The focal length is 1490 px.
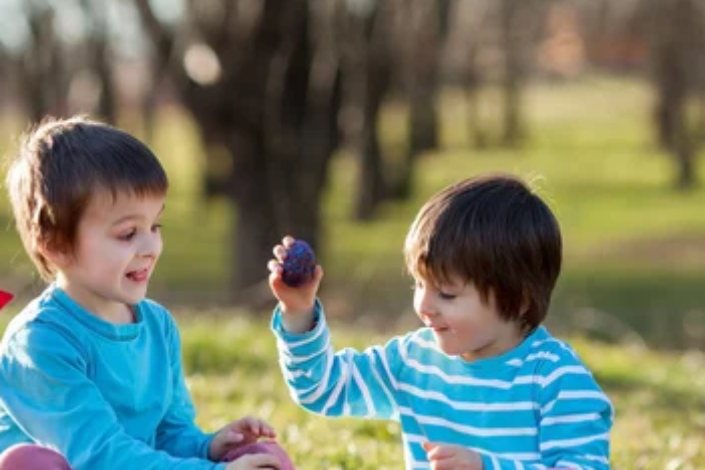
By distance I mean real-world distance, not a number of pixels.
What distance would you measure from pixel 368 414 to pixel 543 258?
630 millimetres

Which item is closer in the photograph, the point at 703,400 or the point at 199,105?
the point at 703,400

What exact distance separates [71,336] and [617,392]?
4308mm

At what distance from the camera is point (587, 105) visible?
45218 millimetres

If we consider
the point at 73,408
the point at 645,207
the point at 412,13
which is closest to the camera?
the point at 73,408

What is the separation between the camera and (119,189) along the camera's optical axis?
11.4ft

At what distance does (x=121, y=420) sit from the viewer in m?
3.61

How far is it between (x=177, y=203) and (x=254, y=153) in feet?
61.8

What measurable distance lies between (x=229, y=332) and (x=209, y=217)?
20.5 m

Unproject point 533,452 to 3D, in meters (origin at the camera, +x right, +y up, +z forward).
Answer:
(0.44, -0.53, 3.59)

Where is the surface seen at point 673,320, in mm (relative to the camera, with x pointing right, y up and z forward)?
(3737, -990, 17174)

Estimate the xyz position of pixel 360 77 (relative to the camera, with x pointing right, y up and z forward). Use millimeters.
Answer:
(90, 1699, 16213)

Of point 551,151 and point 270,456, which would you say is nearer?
point 270,456

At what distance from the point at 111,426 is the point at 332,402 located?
0.59 meters

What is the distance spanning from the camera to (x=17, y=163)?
364 centimetres

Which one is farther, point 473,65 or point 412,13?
point 473,65

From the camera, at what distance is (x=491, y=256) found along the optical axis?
139 inches

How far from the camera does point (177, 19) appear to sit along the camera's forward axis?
1432cm

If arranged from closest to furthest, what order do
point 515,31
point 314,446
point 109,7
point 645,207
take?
1. point 314,446
2. point 109,7
3. point 645,207
4. point 515,31

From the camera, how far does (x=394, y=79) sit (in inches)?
948

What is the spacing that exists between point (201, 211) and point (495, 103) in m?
18.9

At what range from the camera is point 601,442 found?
3.52 m

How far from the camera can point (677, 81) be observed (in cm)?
3049
